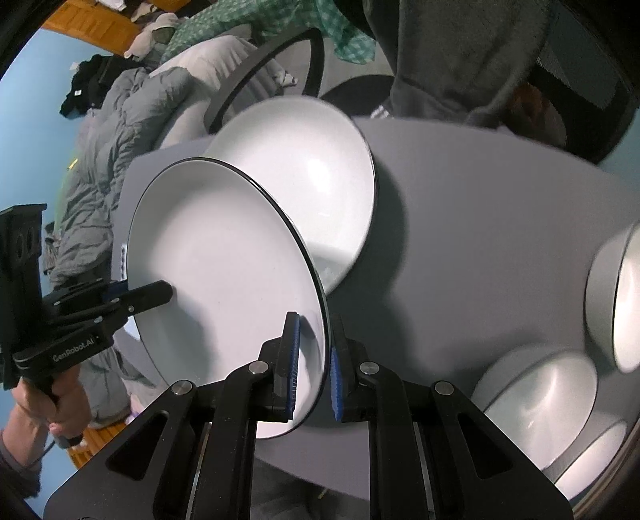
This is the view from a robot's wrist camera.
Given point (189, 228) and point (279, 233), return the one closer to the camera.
point (279, 233)
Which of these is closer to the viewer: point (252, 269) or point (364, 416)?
point (364, 416)
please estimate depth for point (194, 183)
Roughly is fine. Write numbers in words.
thirteen centimetres
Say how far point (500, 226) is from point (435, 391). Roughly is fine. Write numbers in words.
fourteen centimetres
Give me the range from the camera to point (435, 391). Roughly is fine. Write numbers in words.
six centimetres
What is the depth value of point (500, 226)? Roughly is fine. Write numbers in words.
fourteen centimetres
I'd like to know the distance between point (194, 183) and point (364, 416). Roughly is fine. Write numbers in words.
fourteen centimetres
